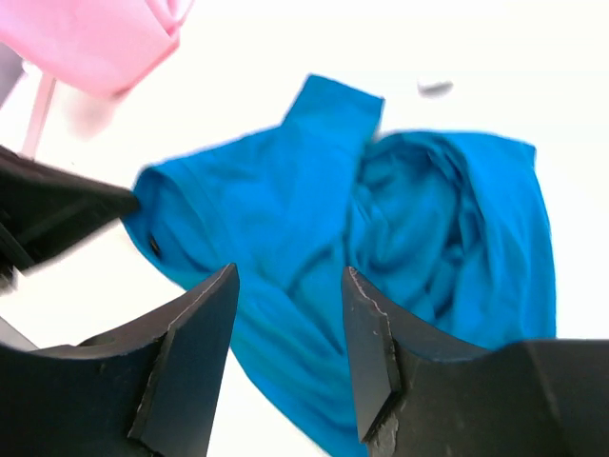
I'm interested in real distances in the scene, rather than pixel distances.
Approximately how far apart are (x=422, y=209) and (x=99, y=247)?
0.360 meters

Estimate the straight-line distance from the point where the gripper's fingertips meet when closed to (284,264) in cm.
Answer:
10.8

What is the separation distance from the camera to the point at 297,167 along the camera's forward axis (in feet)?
0.918

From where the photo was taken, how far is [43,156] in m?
0.523

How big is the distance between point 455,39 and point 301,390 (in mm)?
330

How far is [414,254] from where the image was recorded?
0.243 m

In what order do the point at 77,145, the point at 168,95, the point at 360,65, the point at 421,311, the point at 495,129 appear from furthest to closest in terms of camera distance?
the point at 77,145
the point at 168,95
the point at 360,65
the point at 495,129
the point at 421,311

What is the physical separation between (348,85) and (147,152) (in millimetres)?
251

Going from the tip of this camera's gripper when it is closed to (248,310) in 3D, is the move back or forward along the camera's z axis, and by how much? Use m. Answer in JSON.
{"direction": "forward", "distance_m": 0.105}

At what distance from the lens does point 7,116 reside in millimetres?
591

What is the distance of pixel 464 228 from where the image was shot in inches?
9.13

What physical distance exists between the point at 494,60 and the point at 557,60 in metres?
0.046

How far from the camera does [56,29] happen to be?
0.385 m

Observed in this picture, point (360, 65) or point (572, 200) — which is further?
point (360, 65)

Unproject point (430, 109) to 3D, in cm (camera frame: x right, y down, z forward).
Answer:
(11.1, -11.0, 32.7)

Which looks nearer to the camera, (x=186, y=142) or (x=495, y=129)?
(x=495, y=129)

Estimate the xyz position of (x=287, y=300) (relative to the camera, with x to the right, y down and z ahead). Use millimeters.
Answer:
(-11, 44, 249)

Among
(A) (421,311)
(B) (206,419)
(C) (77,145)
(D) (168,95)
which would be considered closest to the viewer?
(B) (206,419)

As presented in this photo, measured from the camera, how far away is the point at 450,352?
6.8 cm

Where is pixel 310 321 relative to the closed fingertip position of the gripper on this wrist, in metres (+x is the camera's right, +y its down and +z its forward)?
(0.010, 0.040, 0.094)

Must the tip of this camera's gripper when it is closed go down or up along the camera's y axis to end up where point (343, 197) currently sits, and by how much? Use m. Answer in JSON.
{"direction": "up", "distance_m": 0.041}

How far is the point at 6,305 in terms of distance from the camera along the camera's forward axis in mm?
454

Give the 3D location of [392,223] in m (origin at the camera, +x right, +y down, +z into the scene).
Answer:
(0.059, -0.007, 0.252)

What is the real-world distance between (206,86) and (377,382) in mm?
436

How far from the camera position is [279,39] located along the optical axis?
422 millimetres

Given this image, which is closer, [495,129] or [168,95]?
[495,129]

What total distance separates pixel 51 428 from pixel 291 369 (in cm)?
22.2
